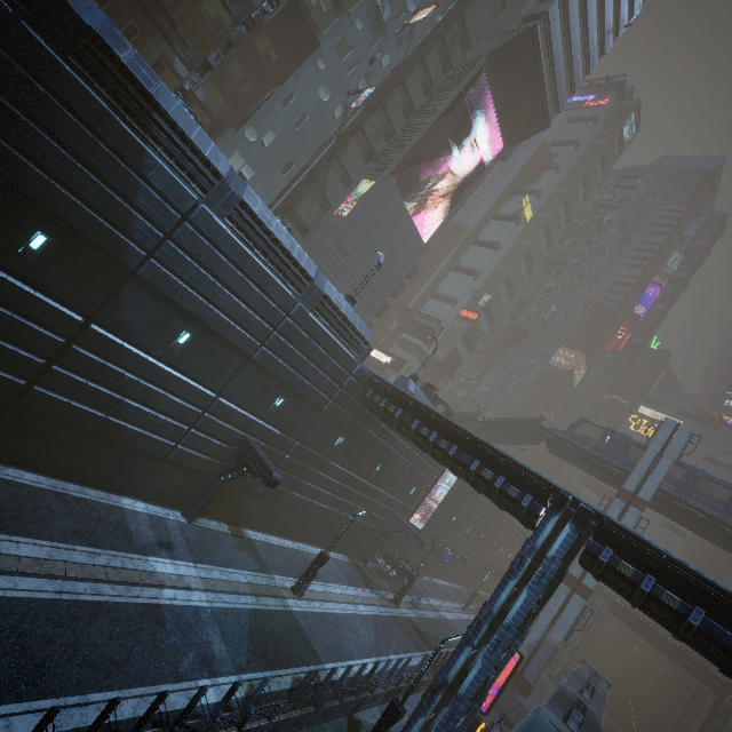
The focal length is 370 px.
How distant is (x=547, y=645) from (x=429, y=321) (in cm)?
4208

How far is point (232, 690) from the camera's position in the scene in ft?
34.1

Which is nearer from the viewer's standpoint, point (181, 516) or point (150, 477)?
point (150, 477)

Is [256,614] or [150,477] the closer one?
[256,614]

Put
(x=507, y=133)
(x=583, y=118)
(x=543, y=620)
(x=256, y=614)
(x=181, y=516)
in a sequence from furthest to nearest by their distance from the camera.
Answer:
(x=583, y=118) > (x=507, y=133) > (x=543, y=620) > (x=181, y=516) > (x=256, y=614)

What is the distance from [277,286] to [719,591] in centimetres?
2004

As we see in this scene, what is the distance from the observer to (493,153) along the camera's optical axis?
133 feet

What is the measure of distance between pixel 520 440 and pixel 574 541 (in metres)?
31.6

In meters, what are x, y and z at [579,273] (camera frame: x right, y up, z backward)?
(42.44, 18.32, -72.81)

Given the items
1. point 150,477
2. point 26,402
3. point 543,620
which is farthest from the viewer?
point 543,620

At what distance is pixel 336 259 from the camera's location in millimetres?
31641

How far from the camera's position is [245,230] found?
15.7 meters

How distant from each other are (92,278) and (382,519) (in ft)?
87.9

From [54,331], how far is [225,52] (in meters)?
19.3

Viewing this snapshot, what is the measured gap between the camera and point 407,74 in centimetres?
3253

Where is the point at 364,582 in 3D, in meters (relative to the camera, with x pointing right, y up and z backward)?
(-0.13, -16.22, -27.39)

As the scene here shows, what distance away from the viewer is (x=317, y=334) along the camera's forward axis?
771 inches

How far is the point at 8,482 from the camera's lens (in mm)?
12727

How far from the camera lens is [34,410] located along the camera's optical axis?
517 inches

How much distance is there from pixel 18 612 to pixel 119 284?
10.2 meters

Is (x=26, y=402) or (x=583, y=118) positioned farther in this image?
(x=583, y=118)

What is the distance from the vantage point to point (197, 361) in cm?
1631

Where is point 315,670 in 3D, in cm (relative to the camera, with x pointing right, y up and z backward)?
(-183, -1096, -1316)
